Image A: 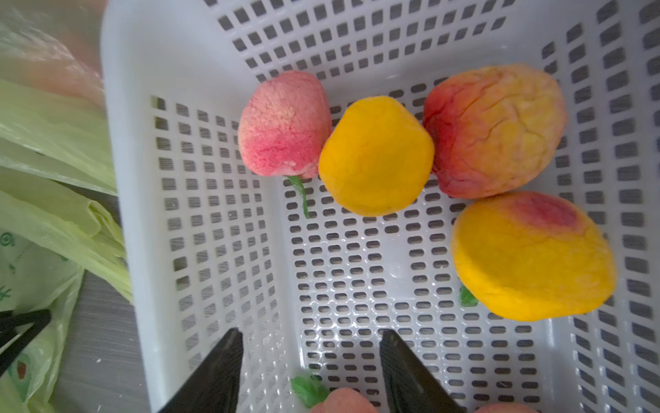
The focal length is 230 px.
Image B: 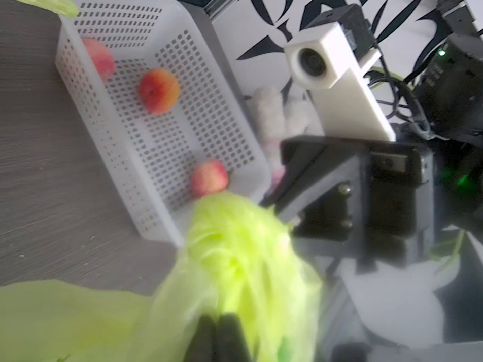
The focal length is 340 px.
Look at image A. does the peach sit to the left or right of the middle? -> Right.
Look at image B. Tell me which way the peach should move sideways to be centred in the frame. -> Right.
